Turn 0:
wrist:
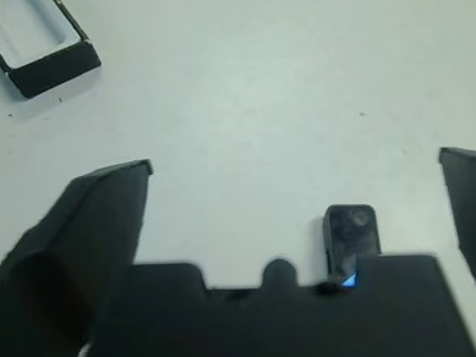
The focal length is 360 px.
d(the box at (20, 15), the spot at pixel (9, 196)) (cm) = 12.7
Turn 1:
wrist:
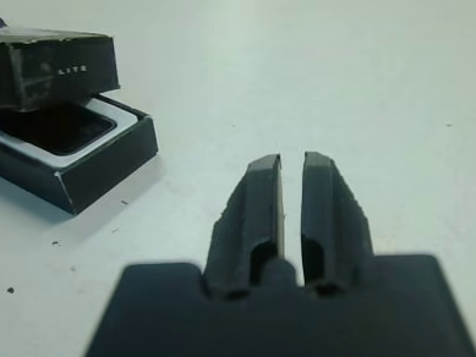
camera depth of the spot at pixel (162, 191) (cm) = 16.5
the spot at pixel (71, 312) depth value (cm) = 12.4
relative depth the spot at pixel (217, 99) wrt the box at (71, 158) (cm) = 7.8
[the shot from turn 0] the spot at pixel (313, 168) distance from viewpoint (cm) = 21.3
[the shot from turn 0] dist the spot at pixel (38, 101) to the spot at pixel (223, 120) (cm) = 11.0
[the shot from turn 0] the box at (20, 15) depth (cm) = 25.8
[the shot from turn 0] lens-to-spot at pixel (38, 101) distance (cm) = 23.6
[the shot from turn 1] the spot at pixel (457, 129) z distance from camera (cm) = 20.7
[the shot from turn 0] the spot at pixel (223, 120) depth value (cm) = 22.8
